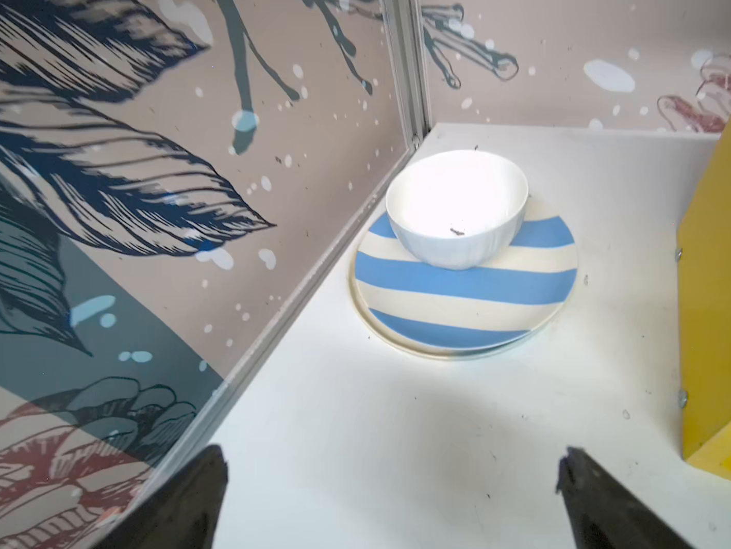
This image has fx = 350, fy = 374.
Operator: How distant is the white bowl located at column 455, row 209 from the gripper fingertips? Tell me briefly.
Robot: It's 27.8 cm.
Operator: How distant is the blue-striped plate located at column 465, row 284 from the gripper fingertips? Tell me briefly.
Robot: It's 22.6 cm.
